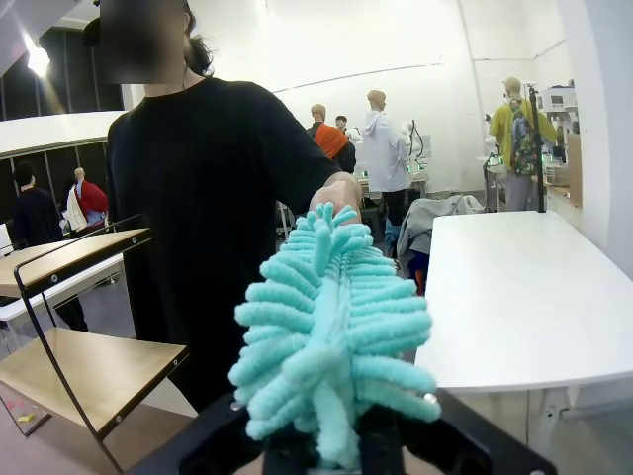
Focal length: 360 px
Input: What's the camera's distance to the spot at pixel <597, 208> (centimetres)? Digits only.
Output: 109.3
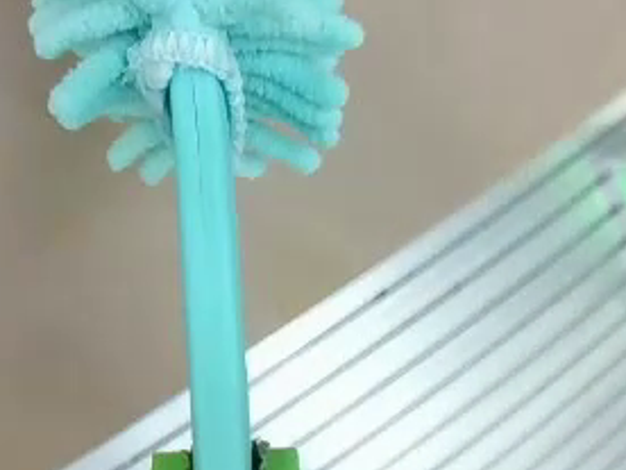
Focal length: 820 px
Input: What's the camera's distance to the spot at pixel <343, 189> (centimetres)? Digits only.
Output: 42.4
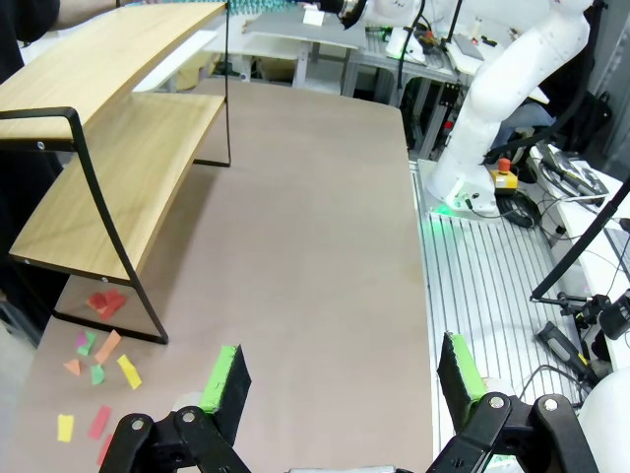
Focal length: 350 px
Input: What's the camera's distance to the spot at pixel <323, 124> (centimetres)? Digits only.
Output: 87.2
